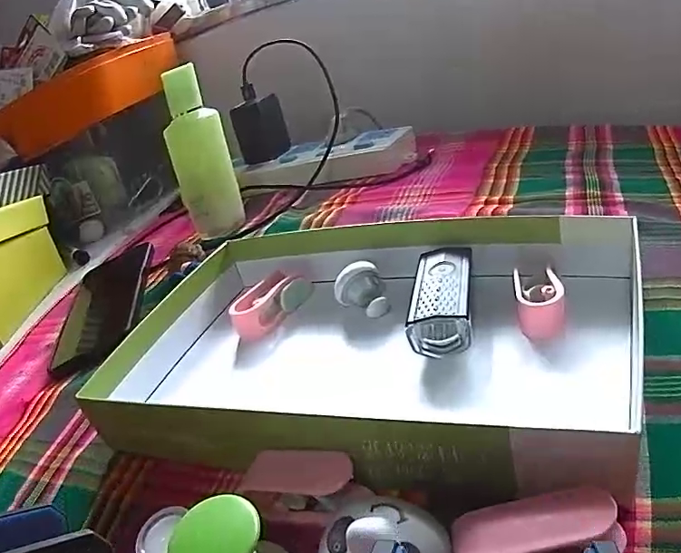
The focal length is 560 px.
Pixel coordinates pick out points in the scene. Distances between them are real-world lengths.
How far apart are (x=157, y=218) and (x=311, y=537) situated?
0.539 metres

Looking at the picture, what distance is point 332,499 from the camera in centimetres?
17.2

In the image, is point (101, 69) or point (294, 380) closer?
point (294, 380)

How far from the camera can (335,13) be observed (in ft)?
2.124

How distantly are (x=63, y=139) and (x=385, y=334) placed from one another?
1.790 ft

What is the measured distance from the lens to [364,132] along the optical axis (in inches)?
22.18

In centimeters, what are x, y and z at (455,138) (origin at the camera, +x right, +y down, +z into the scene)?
(11.2, -14.7, 56.5)

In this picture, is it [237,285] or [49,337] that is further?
[49,337]

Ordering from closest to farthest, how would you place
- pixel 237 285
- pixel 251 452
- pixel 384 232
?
pixel 251 452 < pixel 384 232 < pixel 237 285

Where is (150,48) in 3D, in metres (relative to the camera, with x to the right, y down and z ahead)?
(-0.254, -0.297, 0.644)

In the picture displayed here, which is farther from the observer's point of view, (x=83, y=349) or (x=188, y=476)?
(x=83, y=349)

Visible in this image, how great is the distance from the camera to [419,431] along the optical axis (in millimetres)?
159

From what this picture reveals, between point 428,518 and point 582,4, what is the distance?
1.920ft

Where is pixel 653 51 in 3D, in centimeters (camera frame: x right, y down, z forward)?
(31.7, -27.3, 51.8)

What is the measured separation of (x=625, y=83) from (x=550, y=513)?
569 mm

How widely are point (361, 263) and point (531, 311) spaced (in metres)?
0.097

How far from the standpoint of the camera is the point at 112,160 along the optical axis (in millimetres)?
657

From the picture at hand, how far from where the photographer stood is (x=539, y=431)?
14.1cm

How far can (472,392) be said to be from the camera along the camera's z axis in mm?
214

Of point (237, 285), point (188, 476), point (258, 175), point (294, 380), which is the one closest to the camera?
point (188, 476)

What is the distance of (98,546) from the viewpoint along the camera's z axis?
14.1 cm

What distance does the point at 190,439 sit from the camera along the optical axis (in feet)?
0.707

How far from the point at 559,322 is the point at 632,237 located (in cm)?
5.8
